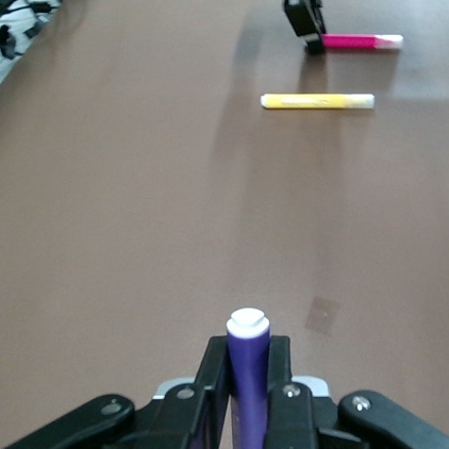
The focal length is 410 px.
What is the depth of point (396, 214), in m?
0.411
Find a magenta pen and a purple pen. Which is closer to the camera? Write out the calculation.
Magenta pen: pixel (360, 43), depth ≈ 57.1 cm
Purple pen: pixel (248, 365), depth ≈ 14.5 cm
Compare the depths: 14.5 < 57.1
Closer: purple pen
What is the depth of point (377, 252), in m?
0.388
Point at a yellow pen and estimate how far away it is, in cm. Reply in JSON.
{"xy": [317, 101], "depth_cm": 50.3}
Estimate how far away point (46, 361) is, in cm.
34.7
